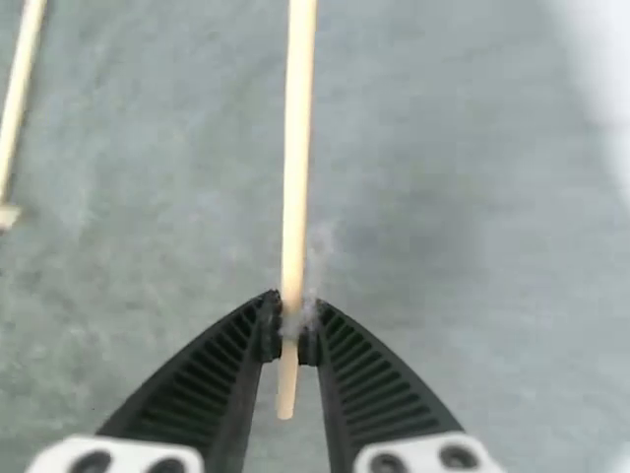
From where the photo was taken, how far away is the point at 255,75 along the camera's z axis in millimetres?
270

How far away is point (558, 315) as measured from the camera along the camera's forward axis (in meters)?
0.370

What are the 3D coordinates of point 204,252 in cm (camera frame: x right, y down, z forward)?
(-6.5, 1.3, 27.3)

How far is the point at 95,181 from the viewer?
0.797 feet

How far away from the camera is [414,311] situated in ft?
1.142

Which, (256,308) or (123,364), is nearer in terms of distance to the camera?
(256,308)

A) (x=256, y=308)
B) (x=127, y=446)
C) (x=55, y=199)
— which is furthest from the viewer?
(x=55, y=199)

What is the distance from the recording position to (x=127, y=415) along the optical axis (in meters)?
0.082

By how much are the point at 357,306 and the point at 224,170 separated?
137mm

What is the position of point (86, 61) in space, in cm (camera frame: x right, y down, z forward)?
(-11.7, -8.9, 23.4)

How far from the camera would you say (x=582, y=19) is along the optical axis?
363 mm

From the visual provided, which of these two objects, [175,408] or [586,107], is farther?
[586,107]

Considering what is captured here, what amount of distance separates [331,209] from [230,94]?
9.9cm

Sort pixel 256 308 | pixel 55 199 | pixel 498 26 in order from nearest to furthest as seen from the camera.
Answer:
1. pixel 256 308
2. pixel 55 199
3. pixel 498 26

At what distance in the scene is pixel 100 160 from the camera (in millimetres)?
243

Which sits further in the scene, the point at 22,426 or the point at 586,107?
the point at 586,107

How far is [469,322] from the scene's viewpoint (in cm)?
37.3

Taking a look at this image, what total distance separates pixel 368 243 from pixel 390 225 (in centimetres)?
2.2

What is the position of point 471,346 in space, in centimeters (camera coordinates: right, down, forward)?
(13.4, 9.5, 37.5)

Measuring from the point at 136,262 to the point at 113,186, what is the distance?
0.044 m

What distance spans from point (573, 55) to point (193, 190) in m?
0.321

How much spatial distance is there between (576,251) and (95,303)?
37.7 cm

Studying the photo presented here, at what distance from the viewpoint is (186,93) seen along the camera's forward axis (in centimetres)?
25.6
